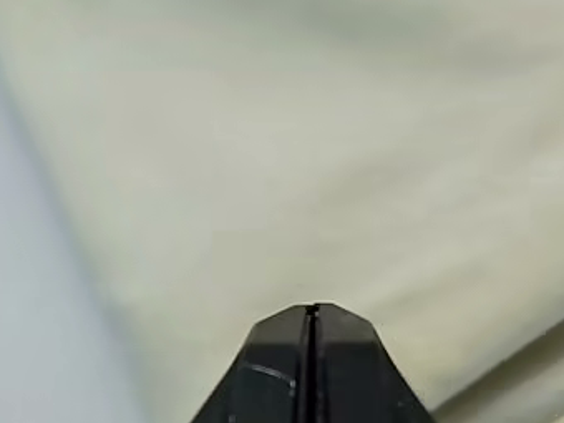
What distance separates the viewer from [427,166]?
0.407ft

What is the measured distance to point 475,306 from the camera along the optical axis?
0.335 ft

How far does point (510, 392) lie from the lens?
0.314 feet

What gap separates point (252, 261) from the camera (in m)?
0.12

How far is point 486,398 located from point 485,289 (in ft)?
0.07

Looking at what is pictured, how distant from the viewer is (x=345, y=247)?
115 mm

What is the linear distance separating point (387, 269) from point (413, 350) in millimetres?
20

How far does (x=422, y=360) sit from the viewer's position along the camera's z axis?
9.8cm

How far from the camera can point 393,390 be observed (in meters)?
0.07

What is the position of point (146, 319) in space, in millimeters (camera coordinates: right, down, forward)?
(-31, 25, 117)

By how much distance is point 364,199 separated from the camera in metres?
0.12

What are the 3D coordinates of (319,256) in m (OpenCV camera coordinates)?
(0.009, 0.010, 0.114)

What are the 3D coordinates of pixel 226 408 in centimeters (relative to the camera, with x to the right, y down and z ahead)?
(-0.7, 2.6, 6.3)

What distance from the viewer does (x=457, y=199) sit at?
0.12 metres
